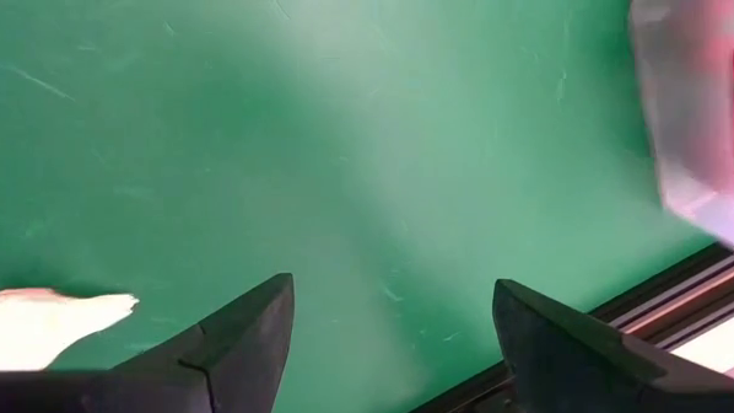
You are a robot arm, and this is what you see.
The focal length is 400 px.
alignment offset from the gripper's centerline to the garlic bulb: left 168 millimetres; down 53 millimetres
